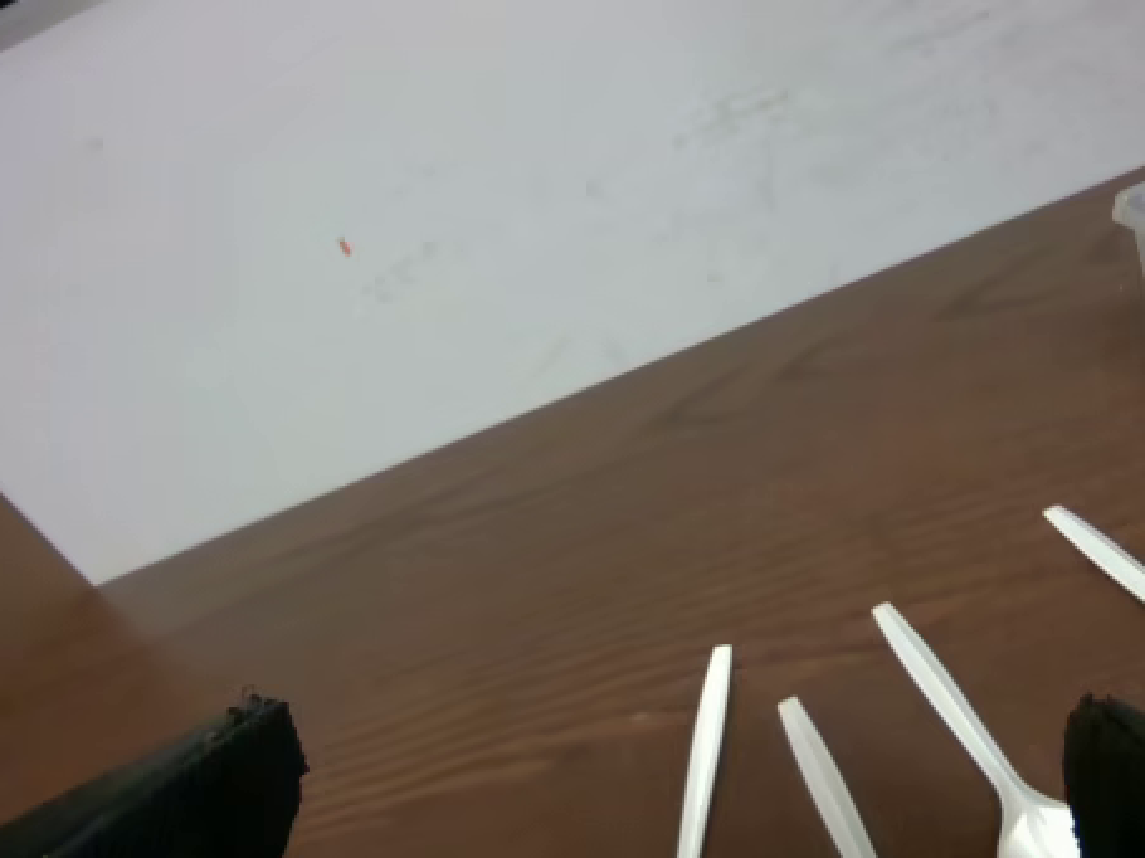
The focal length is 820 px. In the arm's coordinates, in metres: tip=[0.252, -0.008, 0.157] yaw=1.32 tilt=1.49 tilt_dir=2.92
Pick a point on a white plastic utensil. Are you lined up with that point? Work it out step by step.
White plastic utensil: pixel (826, 783)
Spot straight below the gripper: below the picture
Gap right in the picture: about -0.007 m
Gap up in the picture: about 0.114 m
Picture right, in the arm's axes = (cos(yaw), sin(yaw)) = (cos(1.32), sin(1.32)) = (0.248, 0.969)
Picture up, in the arm's axes = (-sin(yaw), cos(yaw)) = (-0.969, 0.248)
Move = gap right * picture right + gap up * picture up = -0.007 * (0.248, 0.969) + 0.114 * (-0.969, 0.248) = (-0.112, 0.021) m
New position = tip + move = (0.252, -0.008) + (-0.112, 0.021) = (0.140, 0.013) m
Length of the move = sqrt((-0.112)^2 + 0.021^2) = 0.114 m
Lined up (within 0.02 m)? 0.114 >= 0.02, so no
